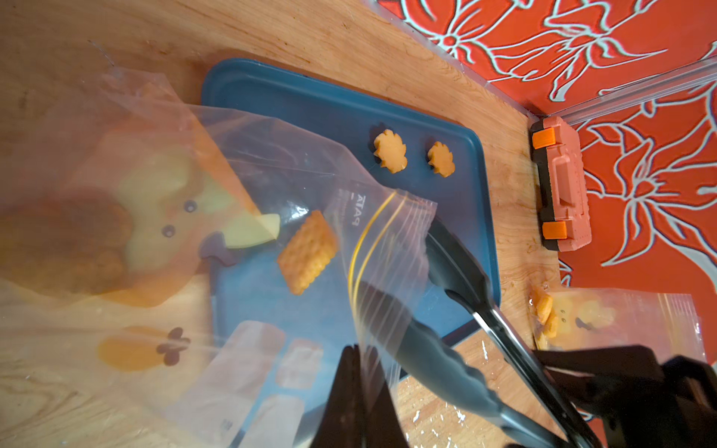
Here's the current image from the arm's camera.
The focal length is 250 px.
How far away from the viewer does the blue tray located at 466,194 sit? (in inches) Leave out the unit. 15
Is the resealable bag located at 194,173 located more distant from the camera compared to point 391,159? Answer yes or no. no
How far back from the lens is point 313,346? (in inches) Leave out the unit. 8
How much extra depth does point 420,152 have over point 343,431? (in inches) Leave out the unit. 10
Point 93,209 vs point 409,65, which is nearer the lens? point 93,209
distance camera point 250,297
(in inches) Leave out the unit. 7
Could you work out the distance between the blue tray located at 466,194 and point 250,297? (in inches) Leave out the unit. 12
